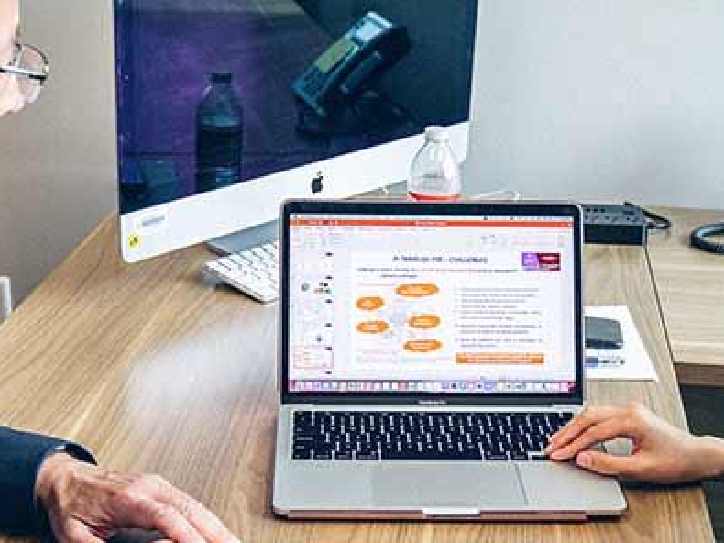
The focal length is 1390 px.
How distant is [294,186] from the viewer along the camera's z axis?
6.15 ft

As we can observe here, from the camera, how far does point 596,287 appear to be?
1.87 m

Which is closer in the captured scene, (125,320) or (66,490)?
(66,490)

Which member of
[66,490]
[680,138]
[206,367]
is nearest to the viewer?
[66,490]

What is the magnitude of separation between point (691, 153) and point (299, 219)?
39.8 inches

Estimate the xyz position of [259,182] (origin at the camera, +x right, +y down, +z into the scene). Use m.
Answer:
(-0.13, -0.12, 1.83)

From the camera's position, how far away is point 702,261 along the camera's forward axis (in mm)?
2027

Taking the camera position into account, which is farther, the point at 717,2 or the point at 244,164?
the point at 717,2

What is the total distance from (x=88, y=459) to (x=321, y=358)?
26 centimetres

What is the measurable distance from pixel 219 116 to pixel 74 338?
333mm

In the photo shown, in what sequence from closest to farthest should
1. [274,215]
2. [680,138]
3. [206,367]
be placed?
[206,367] → [274,215] → [680,138]

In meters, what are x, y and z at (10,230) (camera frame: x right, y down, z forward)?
(-0.62, -0.07, 2.45)

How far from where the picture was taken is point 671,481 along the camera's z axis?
1351 mm

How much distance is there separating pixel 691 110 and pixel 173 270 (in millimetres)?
891

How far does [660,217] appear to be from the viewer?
2179 mm

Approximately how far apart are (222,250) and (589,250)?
20.7 inches

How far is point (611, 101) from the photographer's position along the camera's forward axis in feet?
7.36

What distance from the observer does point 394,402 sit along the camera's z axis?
144 cm

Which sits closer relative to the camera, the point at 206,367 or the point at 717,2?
the point at 206,367

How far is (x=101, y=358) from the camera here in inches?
64.0

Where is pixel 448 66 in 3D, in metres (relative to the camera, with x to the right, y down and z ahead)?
(0.12, -0.30, 2.01)

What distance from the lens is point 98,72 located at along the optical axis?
232 cm

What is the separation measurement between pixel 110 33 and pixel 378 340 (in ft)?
3.53
